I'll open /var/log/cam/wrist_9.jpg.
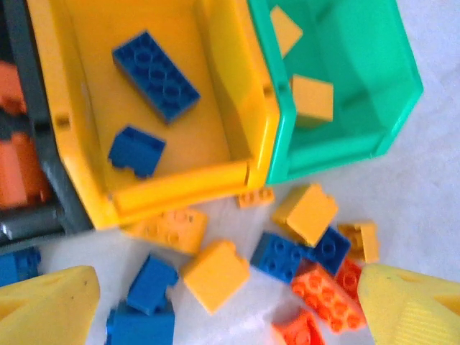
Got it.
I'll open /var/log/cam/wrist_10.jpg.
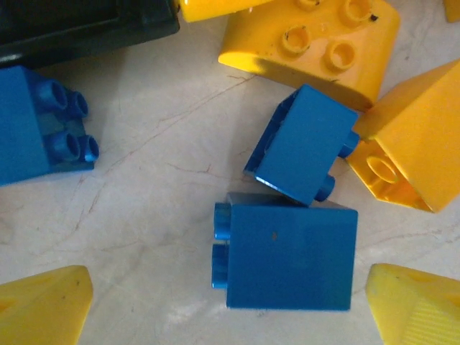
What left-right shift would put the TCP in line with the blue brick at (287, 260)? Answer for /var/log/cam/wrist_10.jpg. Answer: 1.8 centimeters right
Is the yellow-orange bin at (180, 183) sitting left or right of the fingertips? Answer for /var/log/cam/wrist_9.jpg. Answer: Left
